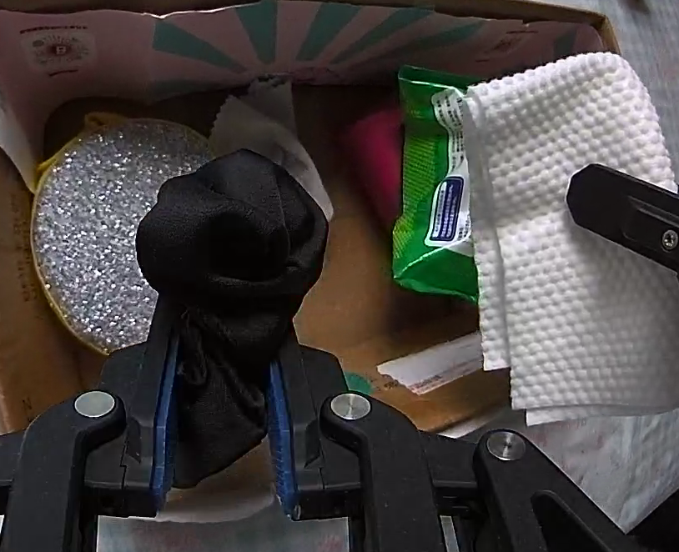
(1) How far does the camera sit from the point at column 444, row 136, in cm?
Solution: 22.6 cm
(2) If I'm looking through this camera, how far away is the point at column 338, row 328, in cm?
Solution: 27.6 cm
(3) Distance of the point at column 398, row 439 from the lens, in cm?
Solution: 8.0 cm
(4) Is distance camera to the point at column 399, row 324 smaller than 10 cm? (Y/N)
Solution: N
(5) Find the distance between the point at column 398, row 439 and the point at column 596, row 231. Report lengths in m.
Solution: 0.096 m
